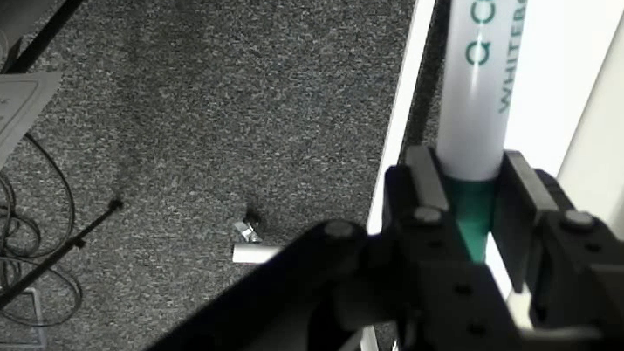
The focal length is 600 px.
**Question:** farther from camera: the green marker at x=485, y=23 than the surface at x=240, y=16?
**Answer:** no

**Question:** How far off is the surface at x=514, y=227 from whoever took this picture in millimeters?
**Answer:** 152

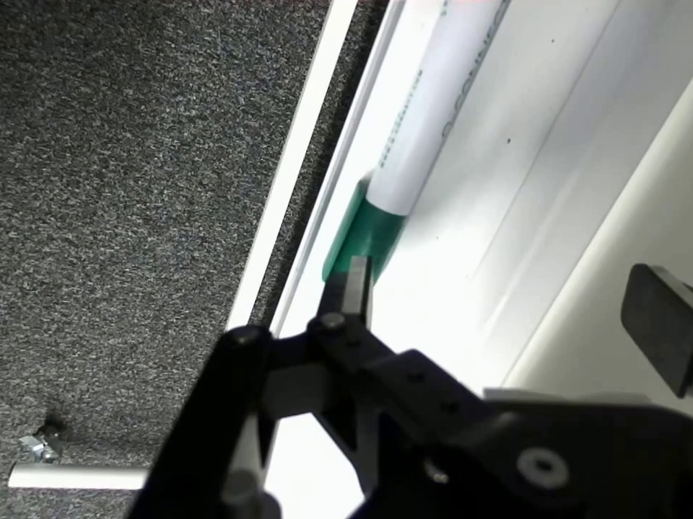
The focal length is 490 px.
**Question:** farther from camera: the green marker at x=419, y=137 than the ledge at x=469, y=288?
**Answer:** no

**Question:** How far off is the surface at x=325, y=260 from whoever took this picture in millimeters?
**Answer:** 183

